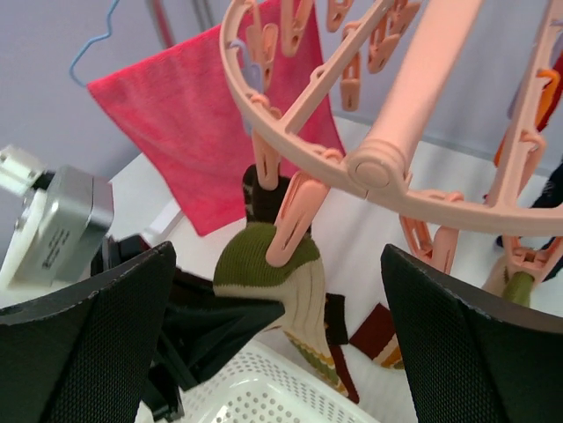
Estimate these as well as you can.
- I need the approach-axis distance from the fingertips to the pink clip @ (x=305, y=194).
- Close to 5.2 centimetres.
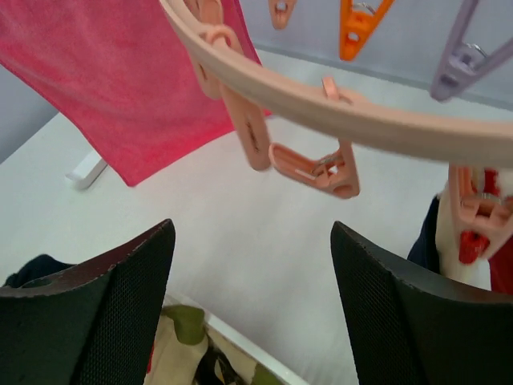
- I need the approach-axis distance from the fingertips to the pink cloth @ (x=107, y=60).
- Close to 28.6 centimetres.
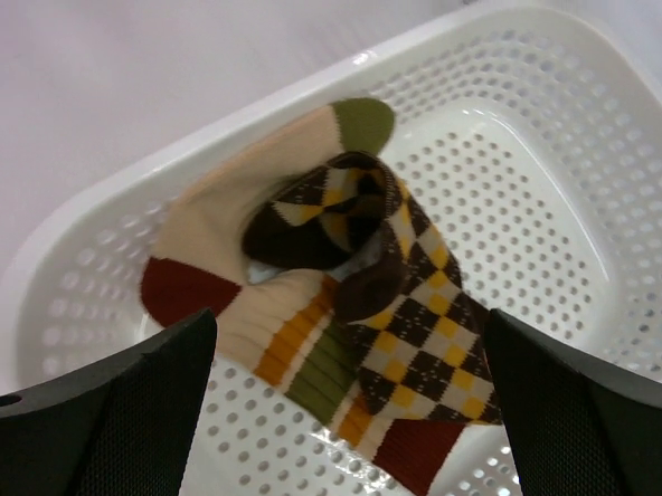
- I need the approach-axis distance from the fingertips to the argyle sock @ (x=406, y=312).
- Close to 5.8 centimetres.
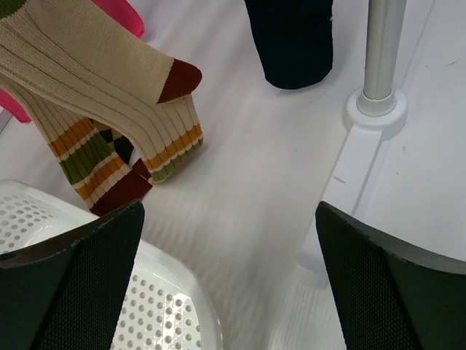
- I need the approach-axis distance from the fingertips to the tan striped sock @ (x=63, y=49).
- Close to 8.4 centimetres.
